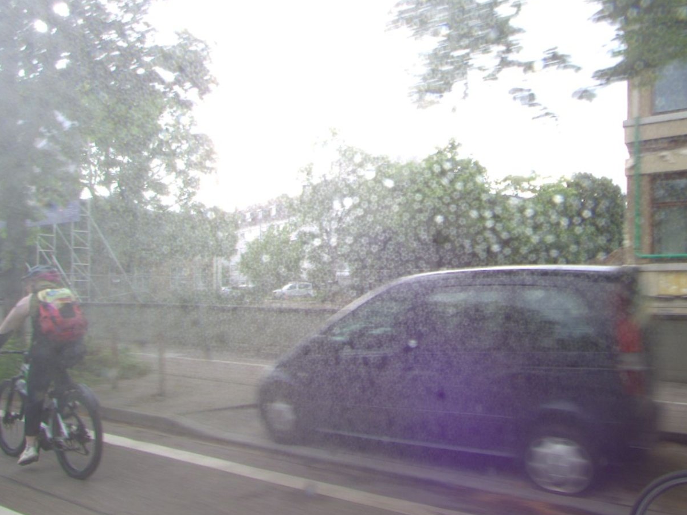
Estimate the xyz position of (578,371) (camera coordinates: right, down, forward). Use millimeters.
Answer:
(1821, 848, 4178)

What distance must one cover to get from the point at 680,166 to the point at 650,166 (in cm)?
80

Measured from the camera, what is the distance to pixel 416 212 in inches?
1468

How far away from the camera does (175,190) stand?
1515 inches

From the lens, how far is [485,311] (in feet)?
20.1

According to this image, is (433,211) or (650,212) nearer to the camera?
(650,212)

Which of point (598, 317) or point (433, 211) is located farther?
point (433, 211)

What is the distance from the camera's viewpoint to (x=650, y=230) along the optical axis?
16.1 meters

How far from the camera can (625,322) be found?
13.4 feet

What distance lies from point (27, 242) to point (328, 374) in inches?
324

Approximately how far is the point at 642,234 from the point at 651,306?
1295 centimetres

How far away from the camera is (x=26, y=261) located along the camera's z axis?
11.2 metres

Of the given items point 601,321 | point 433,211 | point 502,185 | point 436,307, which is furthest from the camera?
point 502,185

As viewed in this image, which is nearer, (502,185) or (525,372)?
(525,372)

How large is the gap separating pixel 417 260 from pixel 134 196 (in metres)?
26.6

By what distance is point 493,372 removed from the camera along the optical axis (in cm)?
456

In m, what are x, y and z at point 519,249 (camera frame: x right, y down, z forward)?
(19.92, -0.91, 61.87)

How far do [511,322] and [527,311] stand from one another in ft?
1.20

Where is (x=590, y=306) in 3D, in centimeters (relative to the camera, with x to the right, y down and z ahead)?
(194, 36, 426)

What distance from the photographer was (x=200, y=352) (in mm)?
12720

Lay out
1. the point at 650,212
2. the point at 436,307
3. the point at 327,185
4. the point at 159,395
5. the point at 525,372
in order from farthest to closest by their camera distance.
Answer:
the point at 327,185 > the point at 650,212 > the point at 159,395 > the point at 436,307 > the point at 525,372

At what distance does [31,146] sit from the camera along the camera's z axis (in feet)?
35.9

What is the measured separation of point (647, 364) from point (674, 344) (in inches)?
178
